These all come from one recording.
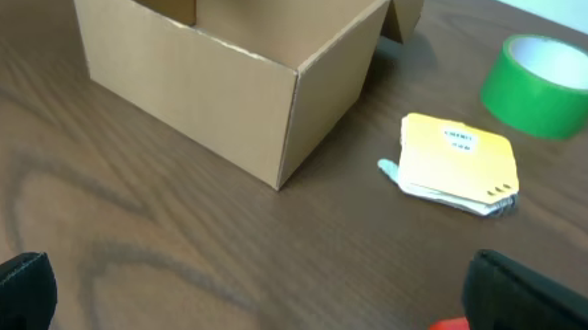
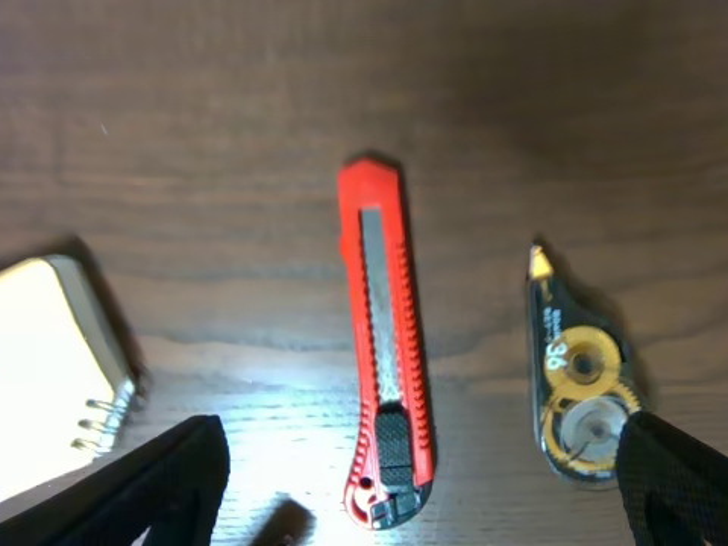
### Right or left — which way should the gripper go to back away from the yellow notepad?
right

